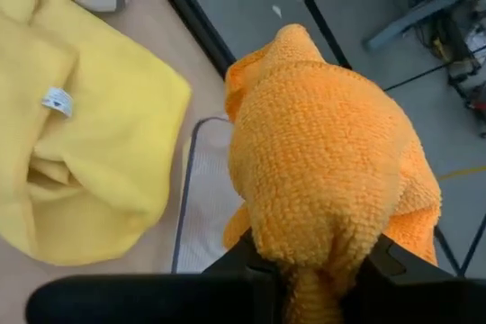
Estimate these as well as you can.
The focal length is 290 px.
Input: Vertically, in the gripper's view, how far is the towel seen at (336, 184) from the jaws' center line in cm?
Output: The up/down move of the end effector in its own frame that lines it up with the towel seen at (336, 184) is 2.6 centimeters up.
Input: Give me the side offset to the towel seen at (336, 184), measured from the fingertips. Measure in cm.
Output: The side offset from the fingertips to the towel seen at (336, 184) works out to 0.2 centimeters to the right.
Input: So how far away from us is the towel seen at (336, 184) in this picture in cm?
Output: The distance from the camera to the towel seen at (336, 184) is 7.0 centimeters.
